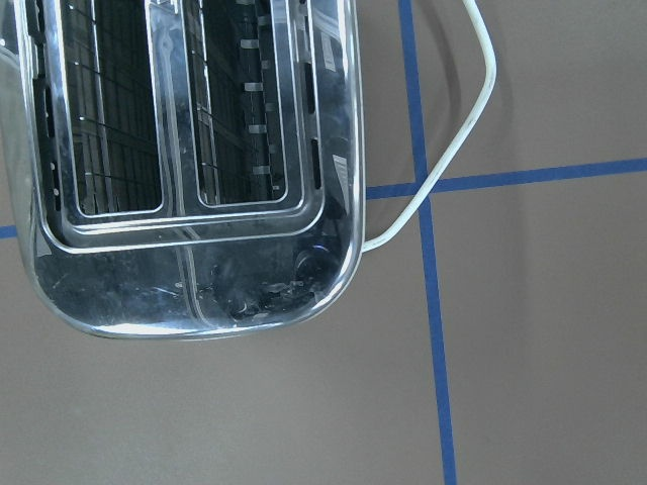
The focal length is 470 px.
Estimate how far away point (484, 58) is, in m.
0.34
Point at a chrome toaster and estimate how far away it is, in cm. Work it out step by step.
Location: (191, 162)
Edges: (9, 169), (362, 169)
Apparent span = 362 - 9 = 353 px
Physical span ≈ 15.0 cm
Distance = focal length * physical span / apparent span = 470 * 15.0 / 353 = 20.0 cm
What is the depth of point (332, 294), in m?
0.20
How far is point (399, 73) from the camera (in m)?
0.37
